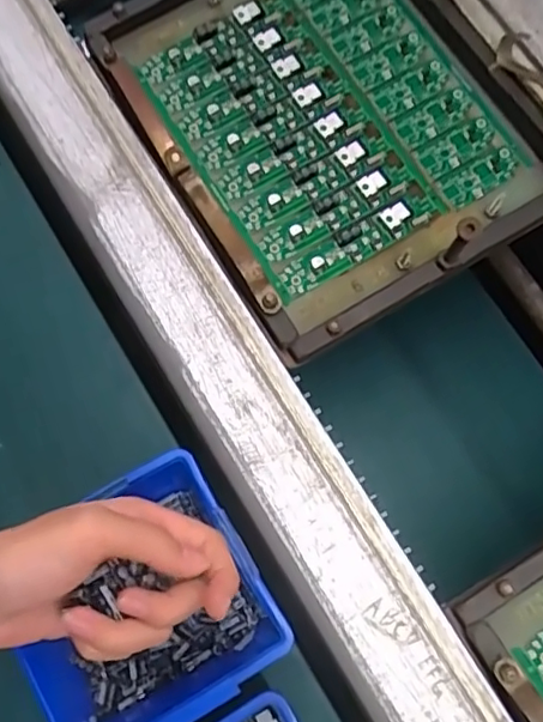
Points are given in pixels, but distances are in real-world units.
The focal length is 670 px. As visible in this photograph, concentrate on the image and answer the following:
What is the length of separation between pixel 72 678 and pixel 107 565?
0.127 meters

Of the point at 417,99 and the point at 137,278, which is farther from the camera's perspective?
the point at 417,99

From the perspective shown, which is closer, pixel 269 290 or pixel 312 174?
pixel 269 290

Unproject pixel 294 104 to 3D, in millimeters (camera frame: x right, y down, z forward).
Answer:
(11, -136, 370)

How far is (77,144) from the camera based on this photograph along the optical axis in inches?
13.60

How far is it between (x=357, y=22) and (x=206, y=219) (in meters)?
0.148

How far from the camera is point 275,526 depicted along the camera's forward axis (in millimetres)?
297

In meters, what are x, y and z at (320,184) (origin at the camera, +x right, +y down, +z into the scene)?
(0.025, -0.091, 0.359)

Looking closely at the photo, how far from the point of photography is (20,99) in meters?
0.352

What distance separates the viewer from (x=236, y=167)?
0.359 m

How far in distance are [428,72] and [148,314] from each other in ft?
0.664

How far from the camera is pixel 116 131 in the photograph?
35.8 centimetres

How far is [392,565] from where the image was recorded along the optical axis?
11.76 inches

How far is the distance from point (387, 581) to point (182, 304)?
158 mm

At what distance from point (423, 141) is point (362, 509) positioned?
19.7cm

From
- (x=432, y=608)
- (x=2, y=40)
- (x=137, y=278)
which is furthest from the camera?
(x=2, y=40)

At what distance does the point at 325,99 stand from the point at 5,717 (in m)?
0.391

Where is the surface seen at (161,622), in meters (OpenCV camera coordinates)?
(-0.046, 0.109, 0.272)

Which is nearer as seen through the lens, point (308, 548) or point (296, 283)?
point (308, 548)

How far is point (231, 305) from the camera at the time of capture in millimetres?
330

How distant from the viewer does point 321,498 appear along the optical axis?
0.988 ft

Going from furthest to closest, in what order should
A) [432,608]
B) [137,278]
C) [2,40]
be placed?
1. [2,40]
2. [137,278]
3. [432,608]

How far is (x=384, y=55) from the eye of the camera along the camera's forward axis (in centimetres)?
38.5
